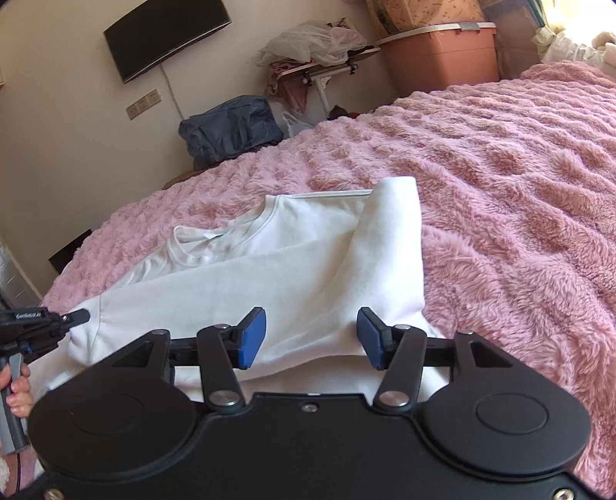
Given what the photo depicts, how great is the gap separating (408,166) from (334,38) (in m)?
1.021

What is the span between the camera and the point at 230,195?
50.5 centimetres

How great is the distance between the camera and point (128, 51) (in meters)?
1.126

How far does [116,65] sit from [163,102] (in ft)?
1.424

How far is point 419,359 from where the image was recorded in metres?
0.073

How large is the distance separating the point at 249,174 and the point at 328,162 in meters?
0.245

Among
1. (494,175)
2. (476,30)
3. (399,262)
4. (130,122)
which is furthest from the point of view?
(130,122)

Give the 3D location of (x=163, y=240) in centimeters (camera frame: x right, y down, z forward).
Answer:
(-27.1, -1.3, 48.3)

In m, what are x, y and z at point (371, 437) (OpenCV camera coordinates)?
(0.012, 0.037, 0.046)

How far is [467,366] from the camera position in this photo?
65 mm

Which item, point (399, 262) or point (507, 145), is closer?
point (399, 262)

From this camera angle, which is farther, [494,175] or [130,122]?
[130,122]

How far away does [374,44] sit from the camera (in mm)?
1198

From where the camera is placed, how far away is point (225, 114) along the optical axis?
4.406ft

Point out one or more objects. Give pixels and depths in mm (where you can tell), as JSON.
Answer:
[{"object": "sweatshirt", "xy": [316, 215], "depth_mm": 361}, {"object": "TV", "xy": [166, 39], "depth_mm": 1141}, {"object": "brown storage bin", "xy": [439, 58], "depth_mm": 902}, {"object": "sleeve", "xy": [270, 285]}]

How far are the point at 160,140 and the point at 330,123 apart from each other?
1276 millimetres

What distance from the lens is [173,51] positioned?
1195 millimetres

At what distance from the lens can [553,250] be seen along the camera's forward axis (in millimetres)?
192
